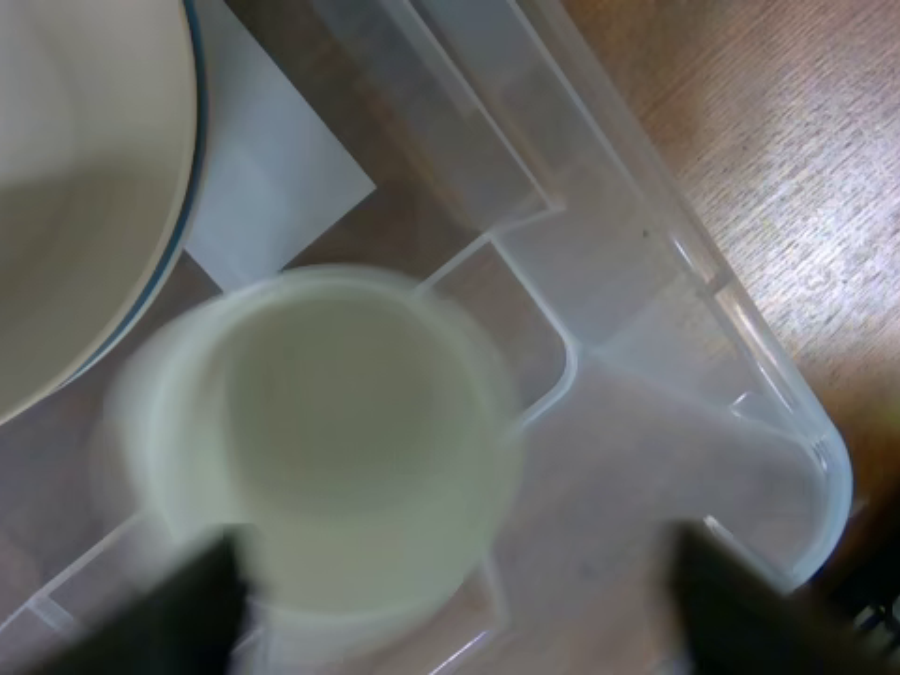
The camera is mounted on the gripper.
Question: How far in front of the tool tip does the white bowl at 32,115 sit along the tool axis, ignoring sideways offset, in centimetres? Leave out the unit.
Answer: 14.0

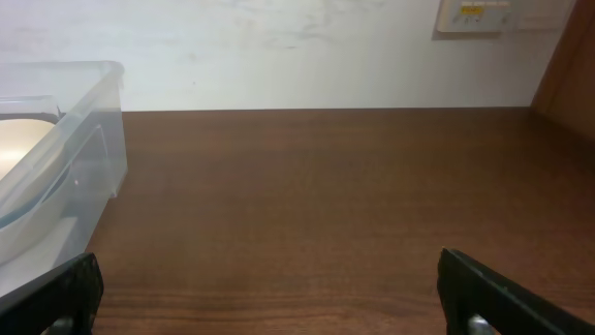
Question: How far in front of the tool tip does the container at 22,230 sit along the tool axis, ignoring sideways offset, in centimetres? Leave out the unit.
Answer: 10.2

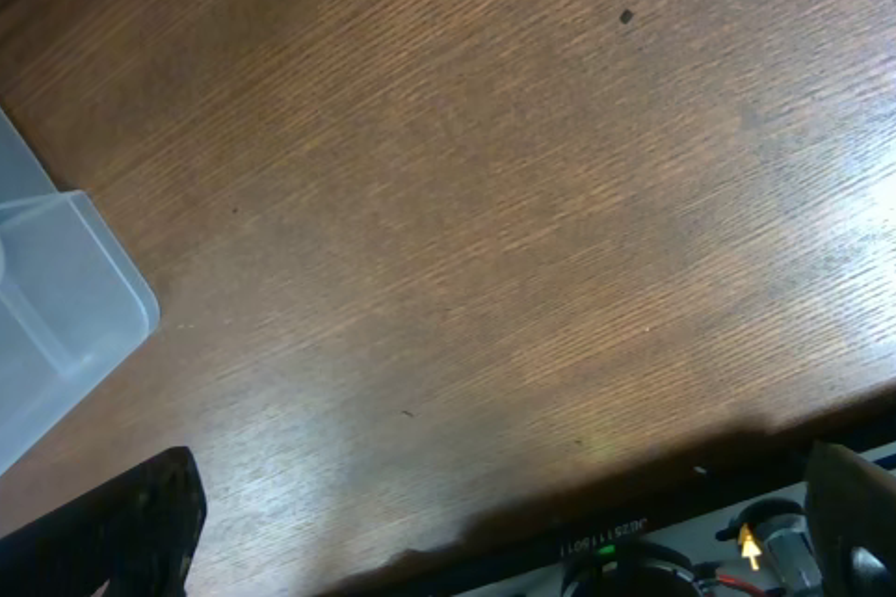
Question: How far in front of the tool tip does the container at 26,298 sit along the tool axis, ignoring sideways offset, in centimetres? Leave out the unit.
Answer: 18.6

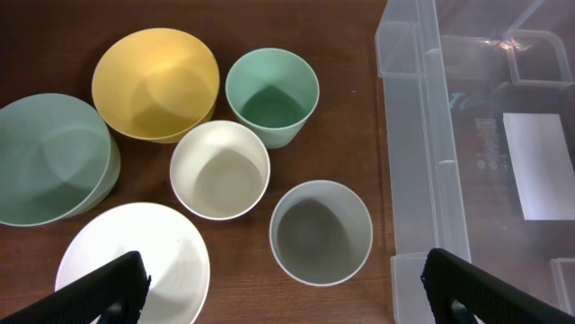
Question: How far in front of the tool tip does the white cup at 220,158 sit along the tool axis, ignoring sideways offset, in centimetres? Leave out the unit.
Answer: 19.2

